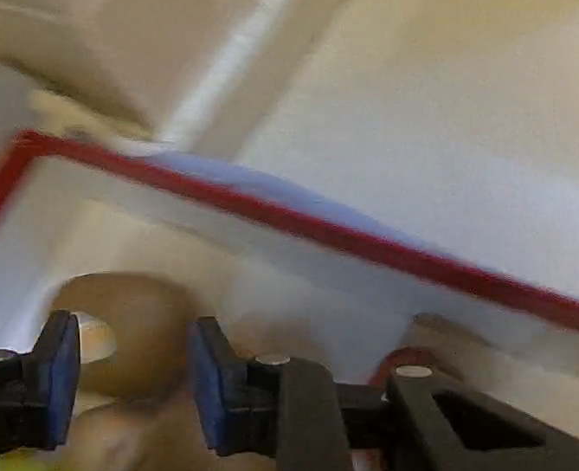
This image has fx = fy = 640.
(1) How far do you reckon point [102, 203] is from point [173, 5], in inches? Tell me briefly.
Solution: Approximately 4.2 inches.
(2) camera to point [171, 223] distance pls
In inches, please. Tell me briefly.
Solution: 11.8 inches from the camera.
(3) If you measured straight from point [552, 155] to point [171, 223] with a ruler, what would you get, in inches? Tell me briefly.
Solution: Close to 7.3 inches.
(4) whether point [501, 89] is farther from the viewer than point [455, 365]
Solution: yes
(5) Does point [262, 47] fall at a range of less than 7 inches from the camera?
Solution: no
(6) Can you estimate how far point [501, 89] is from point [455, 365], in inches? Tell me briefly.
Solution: The distance is about 6.1 inches.
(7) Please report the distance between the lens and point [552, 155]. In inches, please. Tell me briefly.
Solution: Roughly 11.5 inches.
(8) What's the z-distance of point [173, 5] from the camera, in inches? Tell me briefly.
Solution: Roughly 11.3 inches from the viewpoint.
